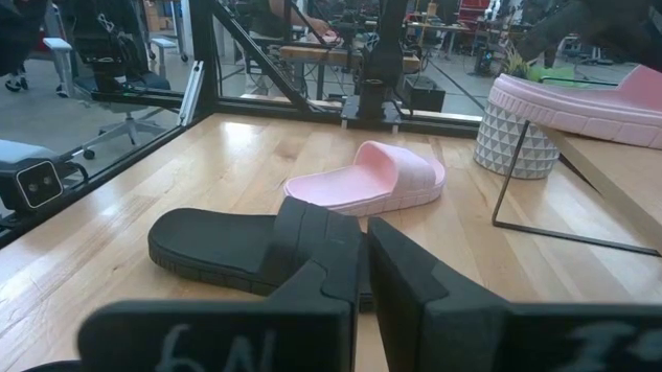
Relative to the camera, the surface at (138, 167) sits at a depth of 495 mm.
The direct distance between the surface at (440, 17) and the surface at (138, 167) works out to 3793 mm.
The surface at (336, 204) is at a depth of 388 mm.
In camera coordinates, the surface at (263, 264) has a depth of 278 mm.
The camera sees the surface at (411, 349) at a depth of 67 mm.
